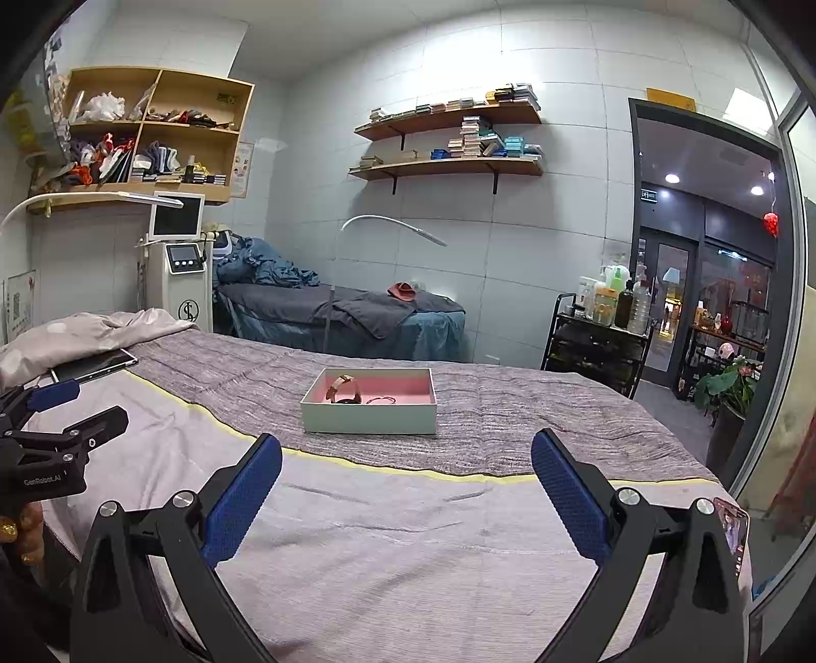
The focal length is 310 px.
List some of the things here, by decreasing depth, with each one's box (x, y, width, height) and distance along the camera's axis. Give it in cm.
- wooden wall shelf: [349, 157, 194, 37]; 134.3 cm
- wooden wall shelf: [354, 101, 188, 40]; 121.7 cm
- black rolling cart: [541, 293, 113, 106]; 84.6 cm
- clear plastic bottle: [627, 279, 24, 56]; 81.3 cm

